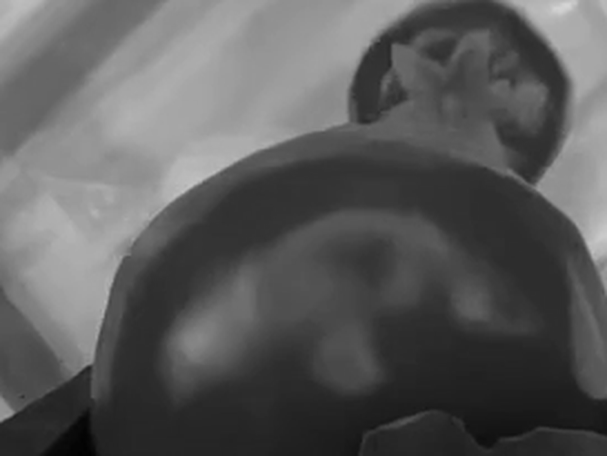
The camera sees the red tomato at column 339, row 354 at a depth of 0.072 meters.
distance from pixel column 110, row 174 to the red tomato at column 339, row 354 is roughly 0.245 meters
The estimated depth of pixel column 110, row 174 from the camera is 0.300 meters.
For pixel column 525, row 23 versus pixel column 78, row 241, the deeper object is pixel column 78, row 241.
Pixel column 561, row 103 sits 0.220 meters from the camera.
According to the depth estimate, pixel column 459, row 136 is 0.211 meters from the camera.
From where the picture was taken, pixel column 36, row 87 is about 0.294 meters away.
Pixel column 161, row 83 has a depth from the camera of 0.293 meters.
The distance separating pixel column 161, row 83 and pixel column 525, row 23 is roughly 0.143 meters.
